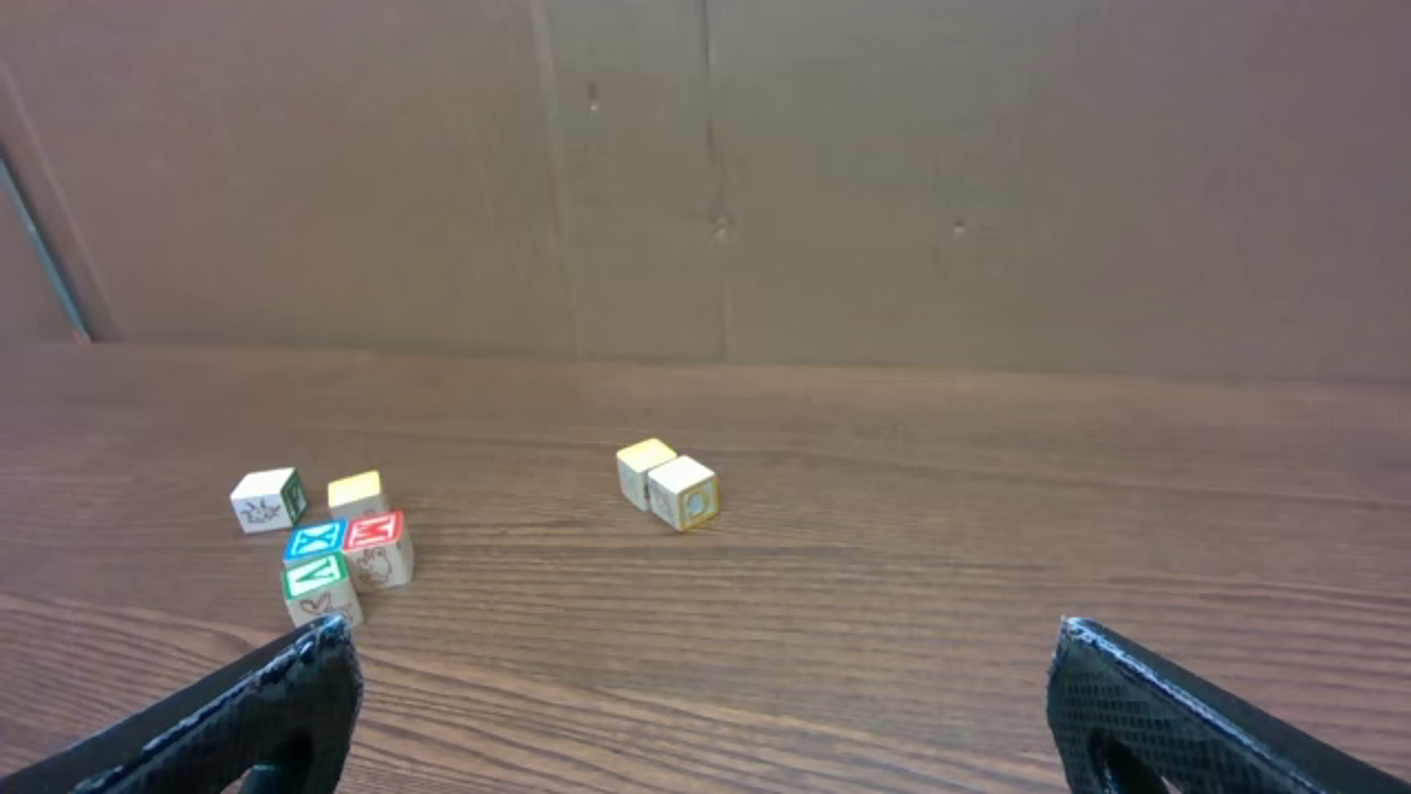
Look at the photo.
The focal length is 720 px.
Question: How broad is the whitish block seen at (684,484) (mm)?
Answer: About 40 millimetres, judging by the image.

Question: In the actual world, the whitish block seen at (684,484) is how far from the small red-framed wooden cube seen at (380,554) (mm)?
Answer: Roughly 172 millimetres in a straight line.

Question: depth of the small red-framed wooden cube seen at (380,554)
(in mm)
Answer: That's 391 millimetres.

